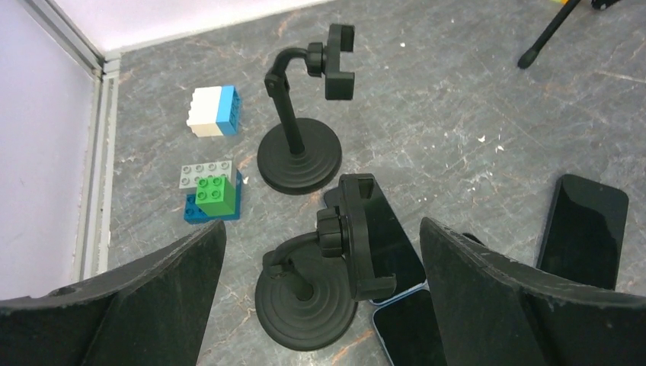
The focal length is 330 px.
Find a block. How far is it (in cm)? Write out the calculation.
Pixel: (196, 171)
Edge pixels: (179, 180), (234, 173)
Size in pixels = √((234 − 179)² + (180 − 173)²) = 55 px
Actual size ≈ 6.6 cm
Distance = focal length × actual size / size in pixels = 330 × 6.6 / 55 = 39.6 cm
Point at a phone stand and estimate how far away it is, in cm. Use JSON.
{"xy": [299, 149], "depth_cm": 41.7}
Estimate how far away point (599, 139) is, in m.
0.42
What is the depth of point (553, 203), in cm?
38.0
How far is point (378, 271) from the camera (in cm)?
36.0
